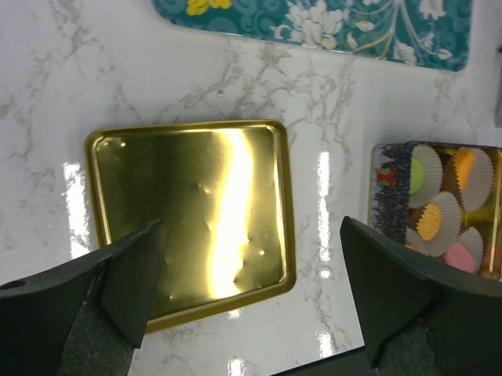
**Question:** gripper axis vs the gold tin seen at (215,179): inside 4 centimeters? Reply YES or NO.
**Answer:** NO.

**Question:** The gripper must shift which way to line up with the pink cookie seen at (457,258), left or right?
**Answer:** That's right.

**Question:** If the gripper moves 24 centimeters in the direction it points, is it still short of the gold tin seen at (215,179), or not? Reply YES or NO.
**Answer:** NO.

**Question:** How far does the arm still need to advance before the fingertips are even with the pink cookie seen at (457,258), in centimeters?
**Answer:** 9.8 centimeters along the approach axis.

